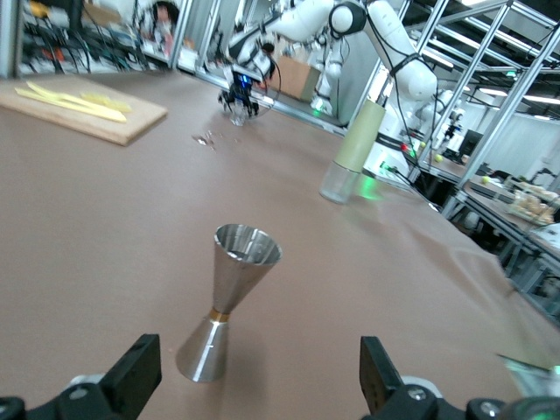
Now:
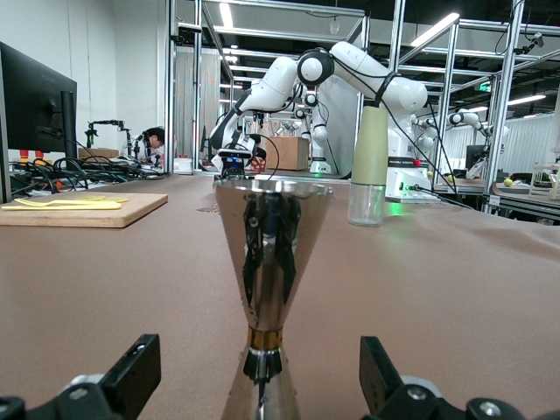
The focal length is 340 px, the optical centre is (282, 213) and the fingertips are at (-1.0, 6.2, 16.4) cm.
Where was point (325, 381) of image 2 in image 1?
[250, 334]
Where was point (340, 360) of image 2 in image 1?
[266, 322]
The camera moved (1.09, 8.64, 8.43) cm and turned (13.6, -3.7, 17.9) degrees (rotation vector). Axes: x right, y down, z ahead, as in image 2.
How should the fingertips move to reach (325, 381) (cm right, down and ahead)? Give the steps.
In image 1: (250, 334)
Lens distortion: small
Corrected for the turn = (250, 334) rotated by (-13.6, 3.7, -17.9) degrees = (326, 435)
Shift in y = 435 - 381 = 54 px
Pixels from centre = 435 - 213 = 222 px
Depth = (focal length * move down - pixels from centre * move ahead) / shift = (340 * 8.64 - 222 * 8.43) / 54 = (2937.6 - 1871.46) / 54 = 1066.14 / 54 = 19.7 cm
Right of the camera = (x - centre x) * depth / focal length = (325 - 282) * 19.7 / 340 = 2.5 cm
Down from the camera = (y - centre y) * depth / focal length = (381 - 213) * 19.7 / 340 = 9.7 cm
Offset = (right, down, depth) - fingertips = (2.5, 9.7, 19.7) - (-1.0, 6.2, 16.4) = (3.5, 3.5, 3.3) cm
Between the fingers? no
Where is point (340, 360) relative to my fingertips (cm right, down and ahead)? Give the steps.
In image 1: (266, 322)
Lens distortion: small
Corrected for the turn = (266, 322) rotated by (-13.6, 3.7, -17.9) degrees = (339, 415)
Shift in y = 415 - 360 = 55 px
Pixels from centre = 415 - 213 = 202 px
Depth = (focal length * move down - pixels from centre * move ahead) / shift = (340 * 8.64 - 202 * 8.43) / 55 = (2937.6 - 1702.86) / 55 = 1234.74 / 55 = 22.4 cm
Right of the camera = (x - centre x) * depth / focal length = (340 - 282) * 22.4 / 340 = 3.8 cm
Down from the camera = (y - centre y) * depth / focal length = (360 - 213) * 22.4 / 340 = 9.7 cm
Offset = (right, down, depth) - fingertips = (3.8, 9.7, 22.4) - (-1.0, 6.2, 16.4) = (4.8, 3.5, 6.0) cm
Between the fingers? no
